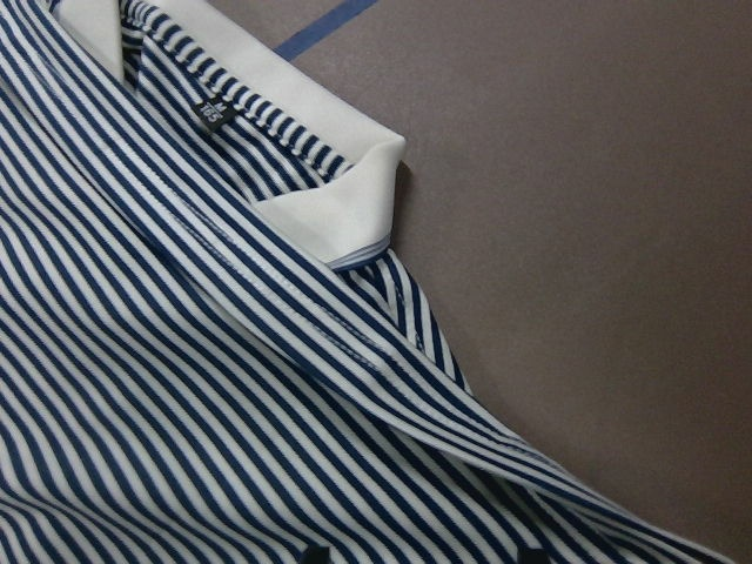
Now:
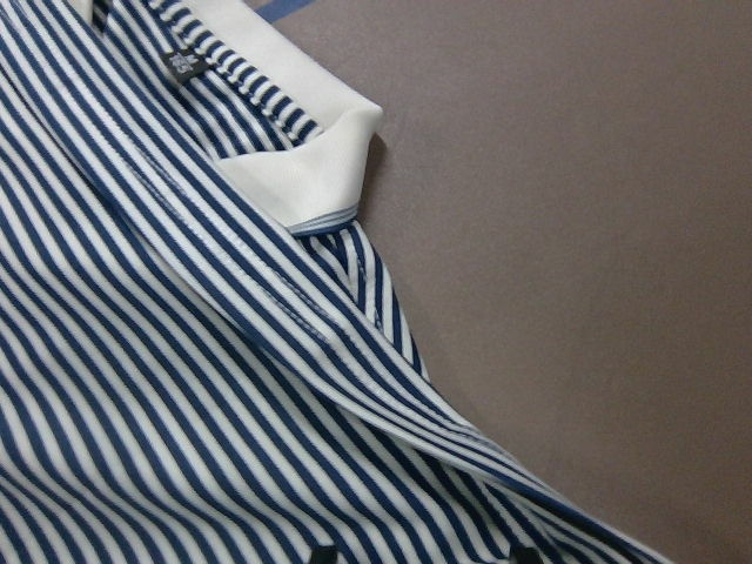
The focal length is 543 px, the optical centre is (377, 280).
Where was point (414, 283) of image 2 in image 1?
[450, 303]
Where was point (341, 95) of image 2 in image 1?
[364, 128]
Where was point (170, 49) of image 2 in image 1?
[200, 100]
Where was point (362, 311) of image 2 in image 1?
[405, 336]
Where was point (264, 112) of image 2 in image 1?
[294, 151]
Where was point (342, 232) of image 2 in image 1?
[378, 261]
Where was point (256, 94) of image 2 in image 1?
[285, 136]
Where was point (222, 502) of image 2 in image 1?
[294, 522]
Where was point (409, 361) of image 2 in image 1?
[452, 378]
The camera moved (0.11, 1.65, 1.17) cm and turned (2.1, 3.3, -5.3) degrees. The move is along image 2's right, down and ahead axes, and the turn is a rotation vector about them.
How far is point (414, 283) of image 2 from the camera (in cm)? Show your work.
In image 1: (450, 303)
Lens distortion: small
Without the rotation = (450, 303) rotated by (-2.1, -3.3, 5.3) degrees = (415, 328)
Parallax in y = 328 - 283 = 45 px
Pixels from centre = 328 - 280 = 48 px
Depth = (focal length * move down - pixels from centre * move ahead) / parallax = (543 * 1.65 - 48 * 1.17) / 45 = (895.95 - 56.16) / 45 = 839.79 / 45 = 18.7 cm
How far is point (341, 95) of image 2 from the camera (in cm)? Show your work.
In image 1: (364, 128)
Lens distortion: small
Without the rotation = (364, 128) rotated by (-2.1, -3.3, 5.3) degrees = (346, 147)
Parallax in y = 147 - 95 = 52 px
Pixels from centre = 147 - 280 = -133 px
Depth = (focal length * move down - pixels from centre * move ahead) / parallax = (543 * 1.65 - (-133) * 1.17) / 52 = (895.95 - (-155.61)) / 52 = 1051.56 / 52 = 20.2 cm
